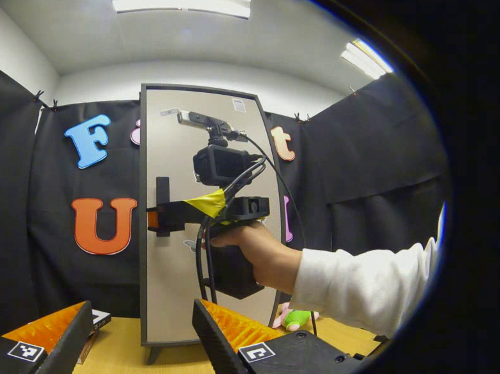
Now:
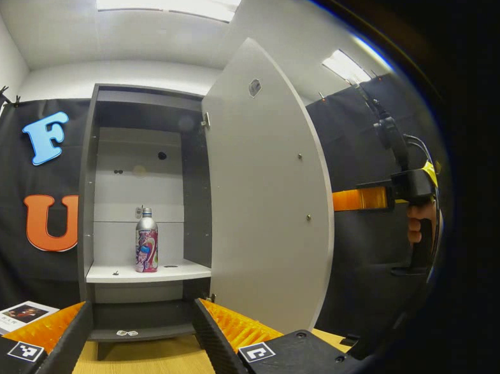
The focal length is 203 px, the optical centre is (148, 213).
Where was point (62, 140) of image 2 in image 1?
[106, 143]
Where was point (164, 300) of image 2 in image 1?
hidden
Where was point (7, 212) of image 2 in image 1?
[54, 216]
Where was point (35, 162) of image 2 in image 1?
[80, 165]
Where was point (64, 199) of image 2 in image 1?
[113, 202]
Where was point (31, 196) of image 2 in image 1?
[79, 199]
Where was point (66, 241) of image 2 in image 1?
[116, 244]
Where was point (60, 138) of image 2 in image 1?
[104, 141]
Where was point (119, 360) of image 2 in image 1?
[169, 365]
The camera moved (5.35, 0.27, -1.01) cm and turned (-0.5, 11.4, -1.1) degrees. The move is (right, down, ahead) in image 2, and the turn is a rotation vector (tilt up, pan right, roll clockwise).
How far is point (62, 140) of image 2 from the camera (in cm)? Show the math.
Match in image 1: (106, 143)
Lens distortion: too large to triangulate
Depth by eye ≈ 91.3 cm
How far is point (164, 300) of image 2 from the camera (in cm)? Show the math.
Match in image 1: hidden, so can't triangulate
Depth by eye ≈ 70.3 cm
